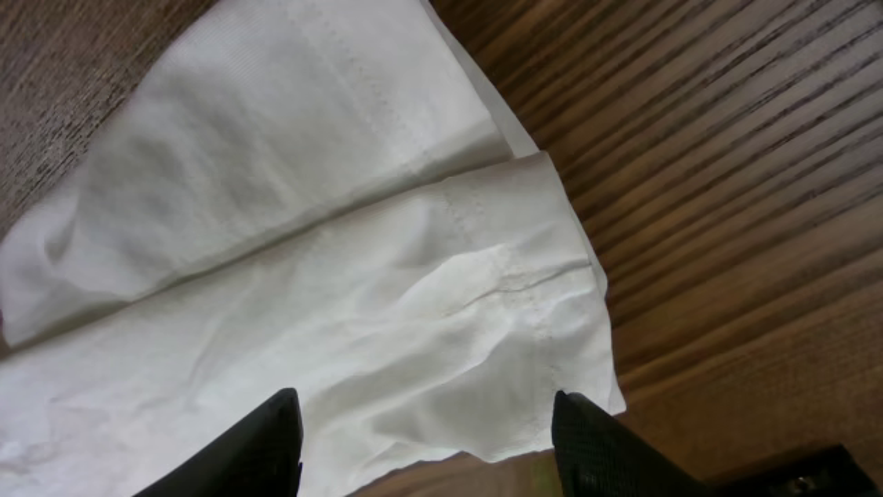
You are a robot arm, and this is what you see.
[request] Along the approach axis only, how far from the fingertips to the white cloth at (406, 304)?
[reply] Looks like 5.7 centimeters.
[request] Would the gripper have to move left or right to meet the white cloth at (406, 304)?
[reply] The answer is left.
